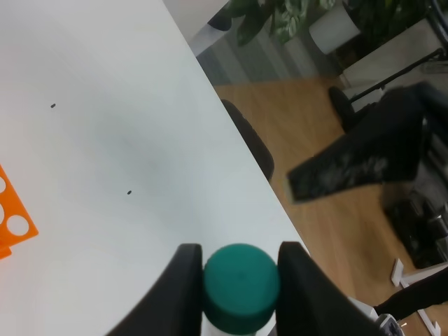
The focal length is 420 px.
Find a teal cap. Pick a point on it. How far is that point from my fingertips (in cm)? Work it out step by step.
Where the fingertips would meet: at (239, 274), depth ~ 12.4 cm
Teal cap: at (241, 283), depth ~ 10.7 cm
Ahead = object depth - fingertip depth = 10.7 - 12.4 = -1.7 cm
Right of the fingertips ~ 0.0 cm
Down from the fingertips ~ -0.2 cm
Straight-line distance = sqrt(ahead**2 + right**2 + down**2) = sqrt((-1.7)**2 + 0.0**2 + (-0.2)**2) = 1.7 cm
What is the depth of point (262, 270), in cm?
11.0
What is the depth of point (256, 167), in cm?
74.6
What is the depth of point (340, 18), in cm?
438.7
